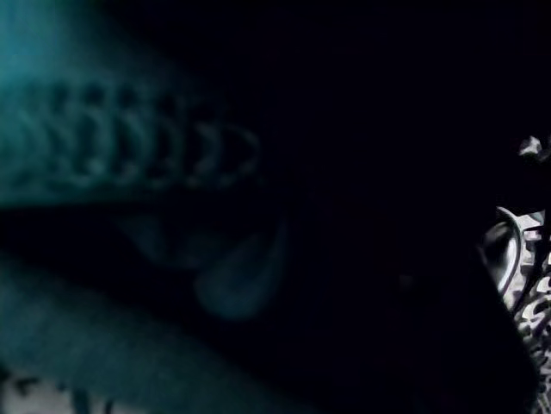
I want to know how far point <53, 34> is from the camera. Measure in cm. 6.1 centimetres
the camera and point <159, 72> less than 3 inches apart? yep
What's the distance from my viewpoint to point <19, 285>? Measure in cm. 6.2 centimetres
